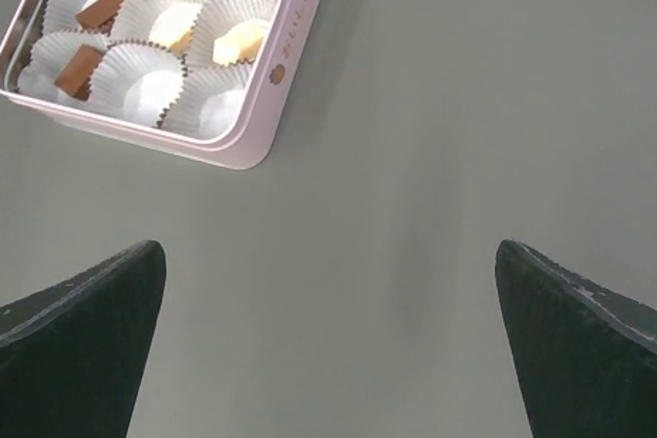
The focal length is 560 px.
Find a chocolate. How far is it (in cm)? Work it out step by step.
Location: (73, 80)
Edge pixels: (68, 93), (97, 50)
Size in pixels = sqrt((97 - 68)^2 + (93 - 50)^2) = 52 px
Actual size: about 3.5 cm
Depth = focal length * actual size / size in pixels = 560 * 3.5 / 52 = 37.7 cm
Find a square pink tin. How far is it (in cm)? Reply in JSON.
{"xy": [246, 142], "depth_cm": 33.4}
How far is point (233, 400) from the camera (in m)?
0.328
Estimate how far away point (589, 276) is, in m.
0.306
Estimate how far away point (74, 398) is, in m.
0.098
